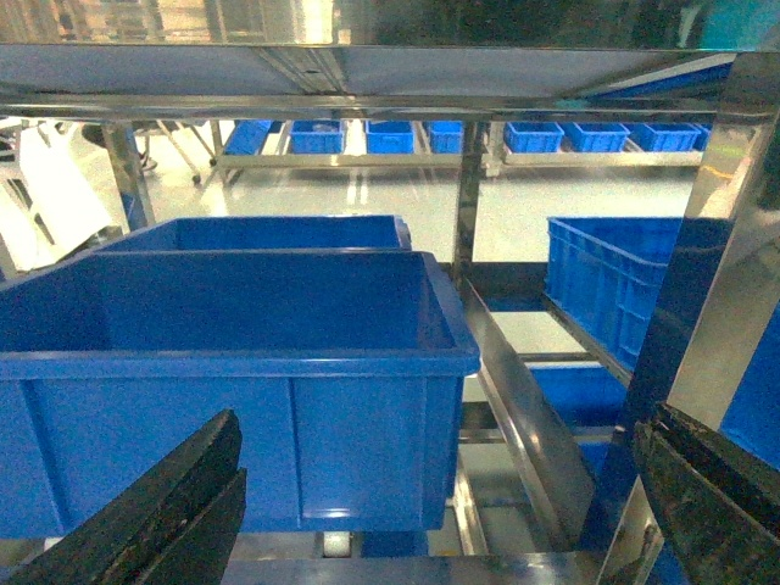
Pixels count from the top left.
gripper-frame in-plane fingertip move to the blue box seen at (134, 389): Left: 7.9 inches, down: 6.4 inches.
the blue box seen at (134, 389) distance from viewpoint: 13.9 inches.
